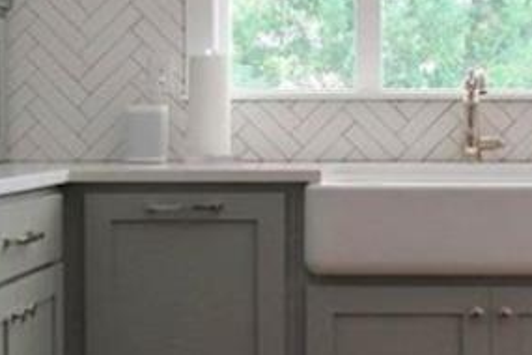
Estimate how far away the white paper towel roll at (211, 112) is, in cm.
294.7
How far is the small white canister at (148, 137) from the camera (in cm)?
292.6
